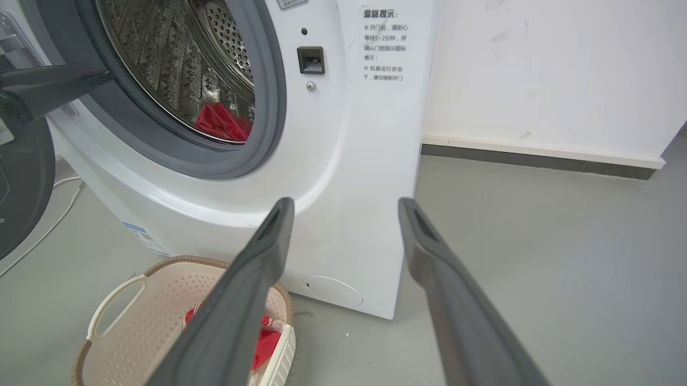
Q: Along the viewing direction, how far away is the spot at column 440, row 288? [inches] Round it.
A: Roughly 3 inches.
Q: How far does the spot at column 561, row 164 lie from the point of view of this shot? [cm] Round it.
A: 79 centimeters from the camera.
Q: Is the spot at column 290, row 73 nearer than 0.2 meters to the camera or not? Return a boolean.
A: false
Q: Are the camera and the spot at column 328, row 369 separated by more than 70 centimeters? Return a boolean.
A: false
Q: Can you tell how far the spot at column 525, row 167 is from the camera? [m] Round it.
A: Depth: 0.83 meters.
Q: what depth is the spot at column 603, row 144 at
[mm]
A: 715 millimeters, roughly.
